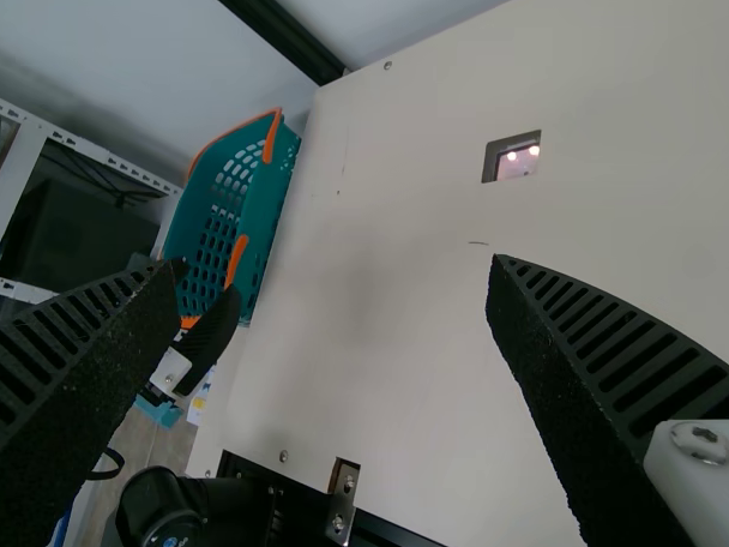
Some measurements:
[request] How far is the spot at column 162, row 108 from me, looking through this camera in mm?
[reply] 1101 mm
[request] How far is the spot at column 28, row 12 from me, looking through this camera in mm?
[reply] 867 mm
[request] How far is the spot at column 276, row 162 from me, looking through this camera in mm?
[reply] 754 mm
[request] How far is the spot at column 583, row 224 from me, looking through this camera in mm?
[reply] 418 mm
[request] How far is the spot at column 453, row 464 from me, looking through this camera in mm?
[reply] 424 mm
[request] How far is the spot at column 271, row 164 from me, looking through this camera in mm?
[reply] 744 mm
